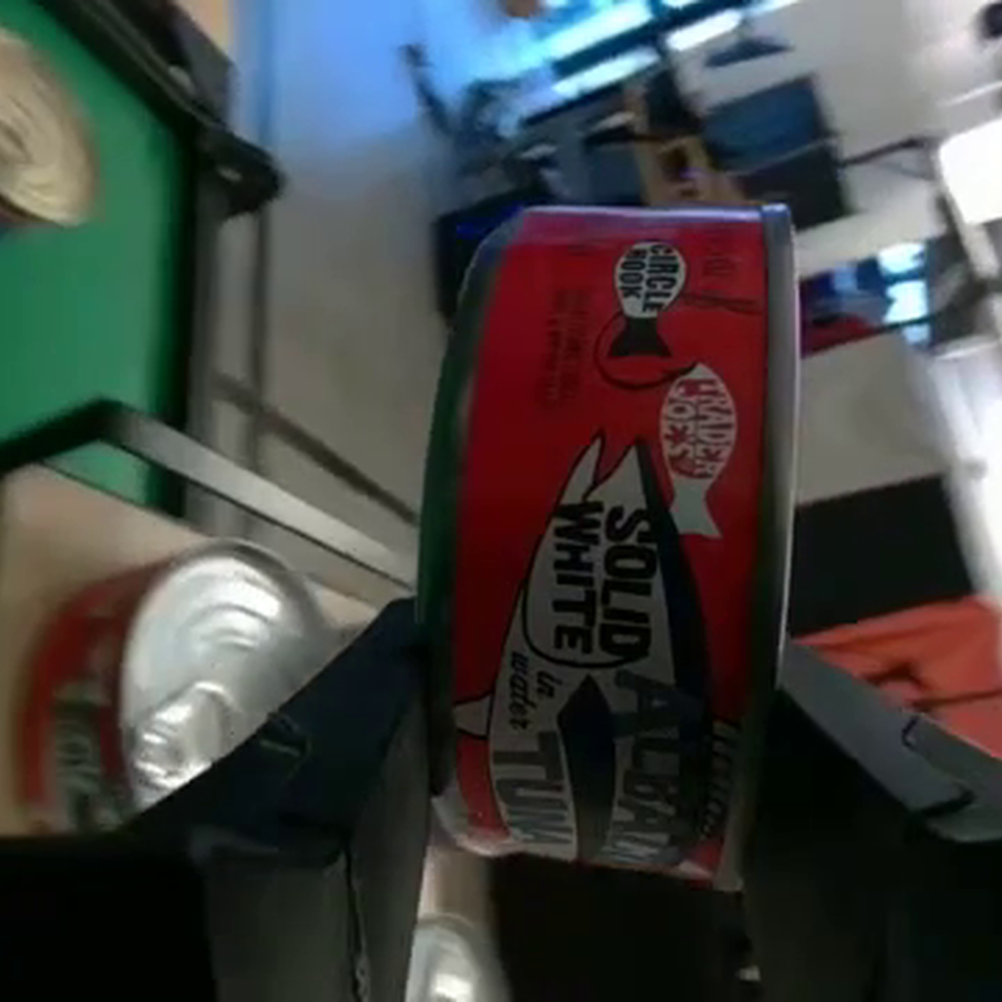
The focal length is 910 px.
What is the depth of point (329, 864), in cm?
5.6
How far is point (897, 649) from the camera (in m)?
4.59
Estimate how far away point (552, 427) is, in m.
0.08
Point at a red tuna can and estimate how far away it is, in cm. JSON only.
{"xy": [599, 530], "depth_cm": 8.1}
